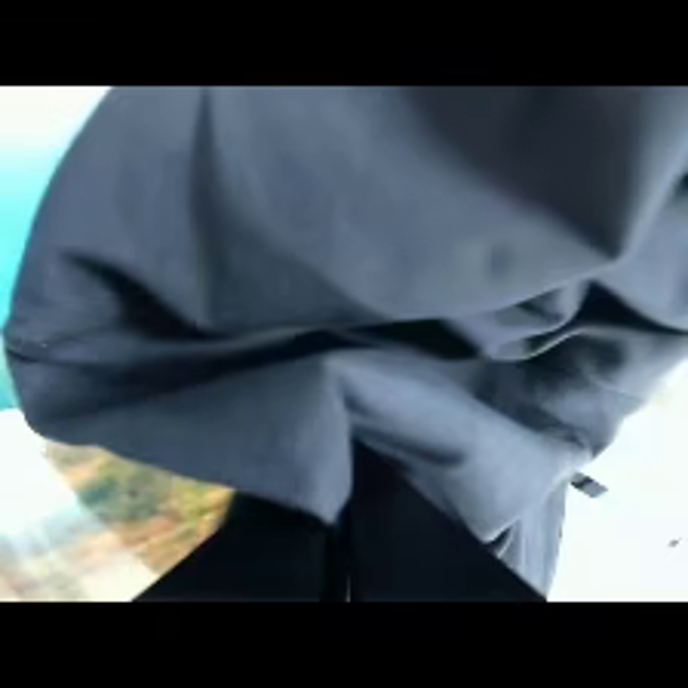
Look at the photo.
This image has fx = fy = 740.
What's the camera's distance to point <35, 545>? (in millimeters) ~155 millimeters
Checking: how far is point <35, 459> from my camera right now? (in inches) ~5.7 inches
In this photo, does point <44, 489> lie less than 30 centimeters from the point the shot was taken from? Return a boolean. True
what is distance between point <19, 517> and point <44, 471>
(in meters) ~0.011 meters
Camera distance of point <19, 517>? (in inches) ~5.9 inches
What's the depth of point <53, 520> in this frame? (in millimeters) ~155 millimeters
